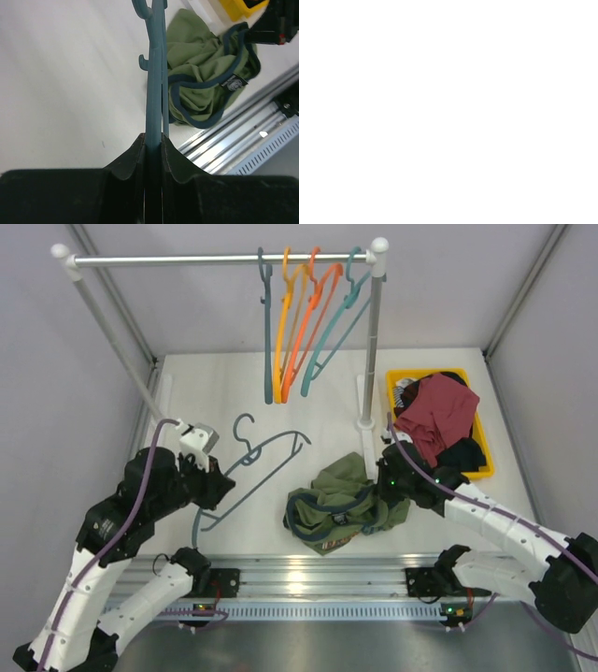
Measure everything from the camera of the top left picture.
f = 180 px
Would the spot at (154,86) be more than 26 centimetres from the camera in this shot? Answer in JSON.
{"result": false}
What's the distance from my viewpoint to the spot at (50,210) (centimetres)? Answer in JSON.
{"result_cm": 3.0}
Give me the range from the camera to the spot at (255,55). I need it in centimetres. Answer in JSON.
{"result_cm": 39.8}
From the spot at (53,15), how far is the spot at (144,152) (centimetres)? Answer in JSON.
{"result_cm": 44.6}
